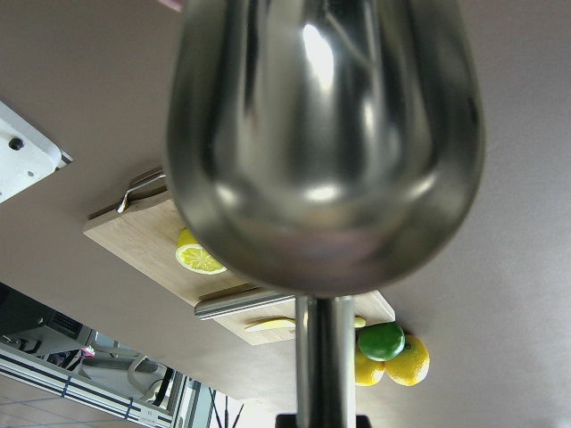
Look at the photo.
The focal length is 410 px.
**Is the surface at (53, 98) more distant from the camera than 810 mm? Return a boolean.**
False

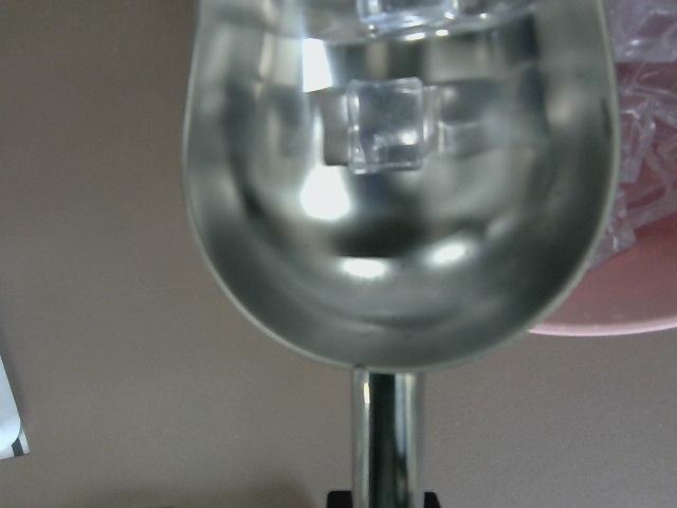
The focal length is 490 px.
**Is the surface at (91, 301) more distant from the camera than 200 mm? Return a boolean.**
True

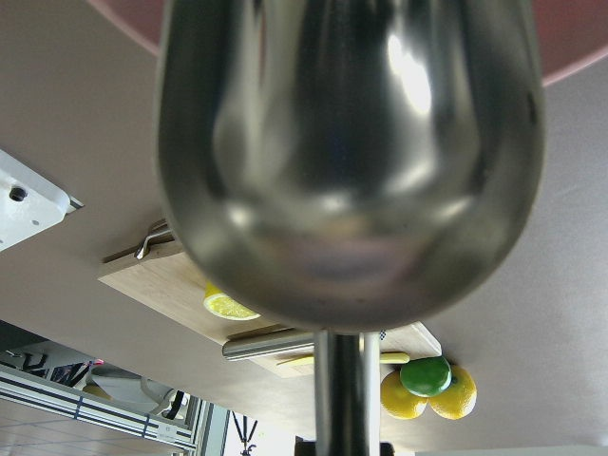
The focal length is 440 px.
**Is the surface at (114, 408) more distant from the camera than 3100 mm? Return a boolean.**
False

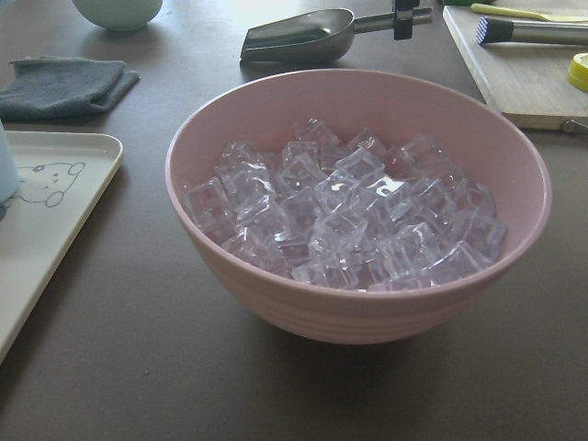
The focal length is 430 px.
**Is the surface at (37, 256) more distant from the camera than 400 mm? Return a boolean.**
False

